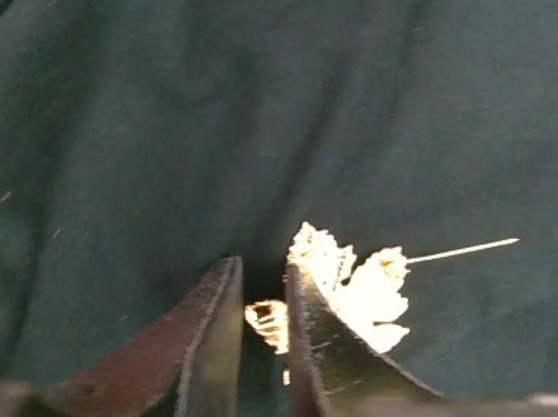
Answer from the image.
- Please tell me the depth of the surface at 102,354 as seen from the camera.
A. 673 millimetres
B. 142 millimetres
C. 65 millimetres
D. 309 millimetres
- B
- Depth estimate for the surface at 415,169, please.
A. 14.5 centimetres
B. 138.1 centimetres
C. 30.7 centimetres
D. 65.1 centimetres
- A
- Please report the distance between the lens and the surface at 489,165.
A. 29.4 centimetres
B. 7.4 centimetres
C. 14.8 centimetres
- C
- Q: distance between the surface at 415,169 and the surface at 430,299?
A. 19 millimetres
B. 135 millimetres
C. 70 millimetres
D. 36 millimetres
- D
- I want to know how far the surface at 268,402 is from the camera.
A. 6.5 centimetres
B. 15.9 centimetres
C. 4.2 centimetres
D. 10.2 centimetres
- B
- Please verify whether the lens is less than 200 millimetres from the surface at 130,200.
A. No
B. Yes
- B
